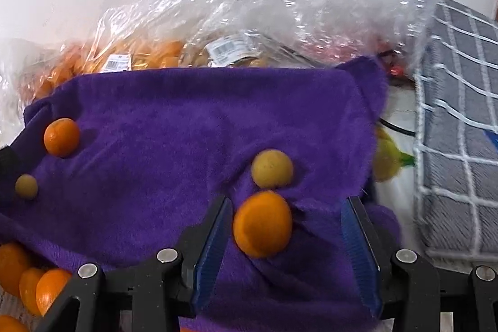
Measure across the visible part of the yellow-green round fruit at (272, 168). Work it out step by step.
Real size ~ 2.8 cm
Endpoints: (251, 170), (293, 167)
Size in pixels = sqrt((293 - 251)**2 + (170 - 167)**2) = 42 px
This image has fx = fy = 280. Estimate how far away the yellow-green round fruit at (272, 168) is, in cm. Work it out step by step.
Distance = focal length * real size / size in pixels = 280 * 2.8 / 42 = 18.7 cm
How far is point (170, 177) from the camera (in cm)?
19.5
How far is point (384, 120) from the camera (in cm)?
25.1
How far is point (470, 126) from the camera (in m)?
0.20
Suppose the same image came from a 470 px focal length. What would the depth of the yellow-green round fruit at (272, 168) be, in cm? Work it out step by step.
Distance = focal length * real size / size in pixels = 470 * 2.8 / 42 = 31.3 cm
